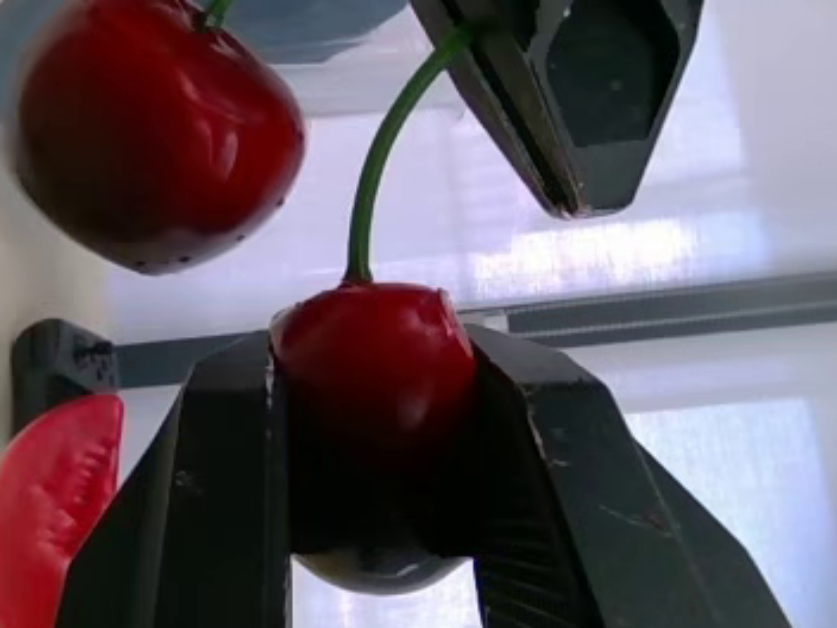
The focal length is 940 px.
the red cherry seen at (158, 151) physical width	3.1 centimeters
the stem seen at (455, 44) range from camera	9.9 centimeters
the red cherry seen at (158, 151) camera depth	9.4 centimeters
